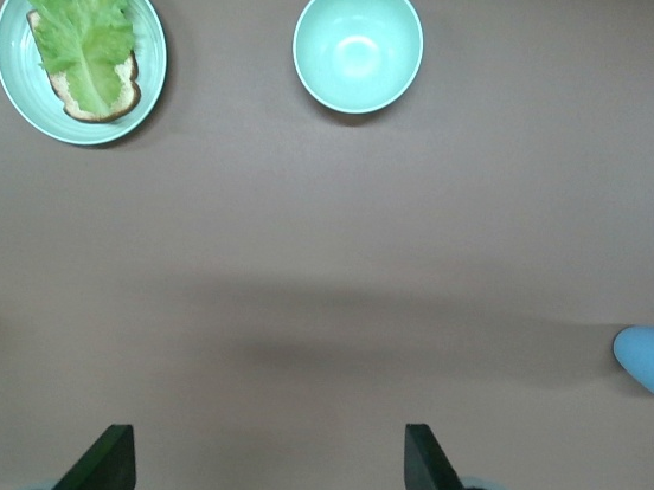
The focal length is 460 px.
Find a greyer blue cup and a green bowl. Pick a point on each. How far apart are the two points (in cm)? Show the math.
Greyer blue cup: pixel (645, 349), depth ~ 50.6 cm
Green bowl: pixel (358, 37), depth ~ 51.7 cm
Difference across the image ~ 47.5 cm
Depth difference = 51.7 - 50.6 = 1.1 cm
Distance = sqrt(difference across the image**2 + depth difference**2) = sqrt(47.5**2 + 1.1**2) = 47.5 cm
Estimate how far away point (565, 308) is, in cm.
56.2
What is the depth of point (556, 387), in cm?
57.8
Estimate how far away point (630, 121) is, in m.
0.525
